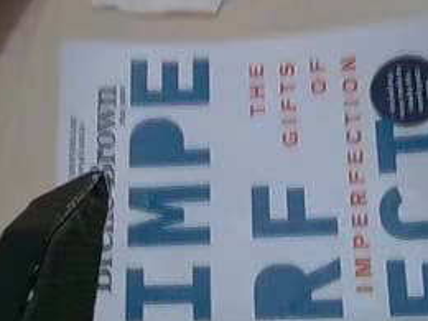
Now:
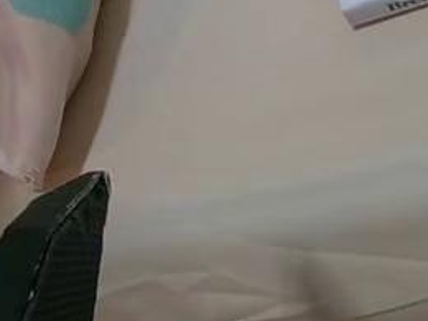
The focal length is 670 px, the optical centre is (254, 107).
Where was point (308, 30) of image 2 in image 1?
out of view
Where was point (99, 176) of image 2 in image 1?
on the gripper
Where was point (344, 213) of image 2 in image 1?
out of view
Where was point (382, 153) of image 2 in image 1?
out of view
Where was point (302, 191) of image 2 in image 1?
out of view
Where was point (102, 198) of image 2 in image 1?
on the gripper
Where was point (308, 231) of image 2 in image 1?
out of view
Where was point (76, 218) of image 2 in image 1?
on the gripper
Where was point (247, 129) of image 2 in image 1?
out of view
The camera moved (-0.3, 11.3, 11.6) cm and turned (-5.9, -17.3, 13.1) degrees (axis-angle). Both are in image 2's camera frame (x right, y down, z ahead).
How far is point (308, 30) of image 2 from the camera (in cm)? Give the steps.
Match in image 1: out of view, so can't triangulate
Depth ≈ 23.4 cm
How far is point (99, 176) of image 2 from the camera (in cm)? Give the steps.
Match in image 1: it moves with the camera, so can't triangulate
Depth ≈ 10.7 cm
